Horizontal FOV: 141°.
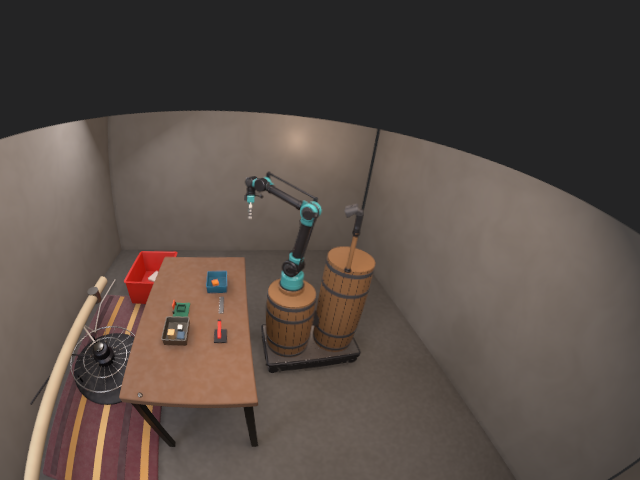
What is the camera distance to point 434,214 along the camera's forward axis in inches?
96.42

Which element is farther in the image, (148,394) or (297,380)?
(297,380)

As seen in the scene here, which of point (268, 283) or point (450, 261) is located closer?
point (450, 261)

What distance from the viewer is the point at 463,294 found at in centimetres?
204.7

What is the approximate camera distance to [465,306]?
6.601 feet

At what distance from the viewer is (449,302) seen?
2212 millimetres

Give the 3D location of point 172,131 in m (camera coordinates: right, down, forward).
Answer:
(-1.835, -1.350, 2.689)

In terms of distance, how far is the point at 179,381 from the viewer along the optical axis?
3.301 ft

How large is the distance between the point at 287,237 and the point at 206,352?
2.707 m

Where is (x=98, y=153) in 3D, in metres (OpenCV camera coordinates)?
(-2.710, -1.058, 2.249)

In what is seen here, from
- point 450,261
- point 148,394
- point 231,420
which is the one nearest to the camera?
point 148,394

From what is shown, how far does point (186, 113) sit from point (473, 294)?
3.643 m

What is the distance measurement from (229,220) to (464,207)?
2.903m

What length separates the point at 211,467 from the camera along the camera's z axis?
115.3cm

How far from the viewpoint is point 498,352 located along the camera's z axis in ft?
5.241

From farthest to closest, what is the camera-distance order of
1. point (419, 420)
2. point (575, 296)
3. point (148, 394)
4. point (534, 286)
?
1. point (419, 420)
2. point (534, 286)
3. point (575, 296)
4. point (148, 394)

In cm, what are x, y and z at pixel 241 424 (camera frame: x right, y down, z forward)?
(-57.5, 135.2, 151.6)

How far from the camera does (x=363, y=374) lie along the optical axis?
2.110 m

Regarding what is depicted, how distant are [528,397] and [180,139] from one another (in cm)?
435.5

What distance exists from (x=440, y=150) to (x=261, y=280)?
2532mm

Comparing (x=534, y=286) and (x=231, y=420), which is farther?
(x=231, y=420)

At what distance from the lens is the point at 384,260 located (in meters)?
3.387

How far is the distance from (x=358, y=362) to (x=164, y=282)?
1.803 metres
